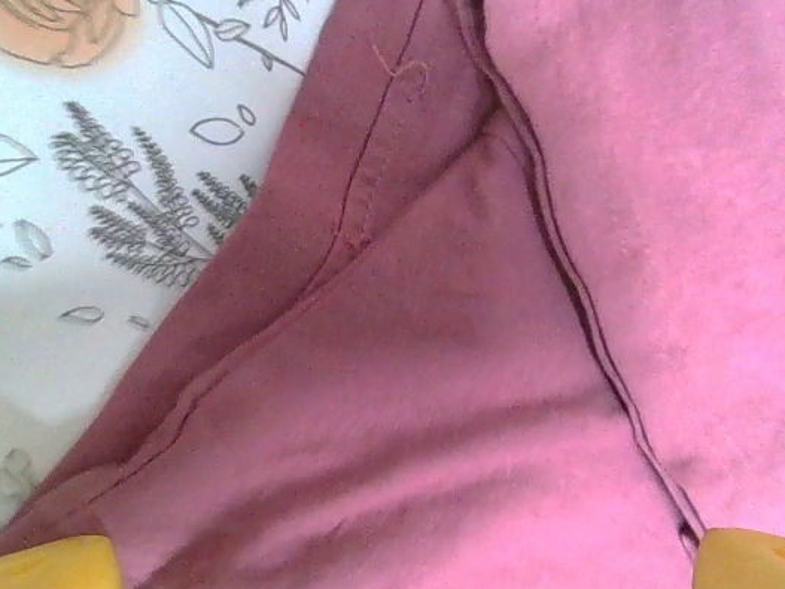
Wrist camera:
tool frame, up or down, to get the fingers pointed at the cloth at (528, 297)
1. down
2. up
2
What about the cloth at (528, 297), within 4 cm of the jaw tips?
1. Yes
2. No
2
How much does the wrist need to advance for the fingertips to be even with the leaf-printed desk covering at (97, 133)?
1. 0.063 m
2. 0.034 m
2
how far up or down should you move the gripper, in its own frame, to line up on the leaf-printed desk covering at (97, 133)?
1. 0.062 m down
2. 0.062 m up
2
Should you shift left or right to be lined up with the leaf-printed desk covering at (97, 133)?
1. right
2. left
2
